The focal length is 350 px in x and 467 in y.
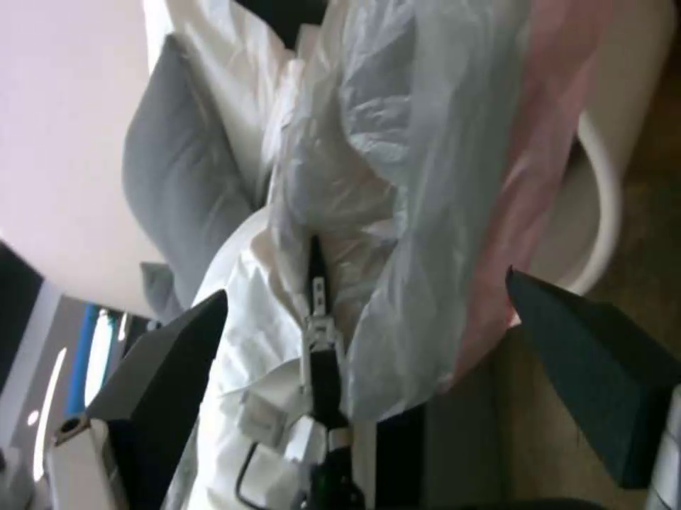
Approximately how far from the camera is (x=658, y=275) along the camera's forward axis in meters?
0.50

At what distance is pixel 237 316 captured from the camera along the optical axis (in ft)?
1.33

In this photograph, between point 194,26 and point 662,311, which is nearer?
point 662,311

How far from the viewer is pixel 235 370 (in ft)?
1.44

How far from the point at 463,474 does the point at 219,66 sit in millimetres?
728

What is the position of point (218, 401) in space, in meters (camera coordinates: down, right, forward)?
(0.148, -0.168, 0.469)

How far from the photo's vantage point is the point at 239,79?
66.9 centimetres

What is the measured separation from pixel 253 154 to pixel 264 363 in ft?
1.26

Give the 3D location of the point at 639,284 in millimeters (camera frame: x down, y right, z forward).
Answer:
(32, 451, 520)

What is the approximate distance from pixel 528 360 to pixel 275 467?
0.51 meters

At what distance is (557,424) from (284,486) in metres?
0.47

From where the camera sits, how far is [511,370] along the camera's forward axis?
27.17 inches

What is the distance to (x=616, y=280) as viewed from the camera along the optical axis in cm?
54.9

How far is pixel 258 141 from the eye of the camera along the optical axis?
69.3cm

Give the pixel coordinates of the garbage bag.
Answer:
(426, 177)

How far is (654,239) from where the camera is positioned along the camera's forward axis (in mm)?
510
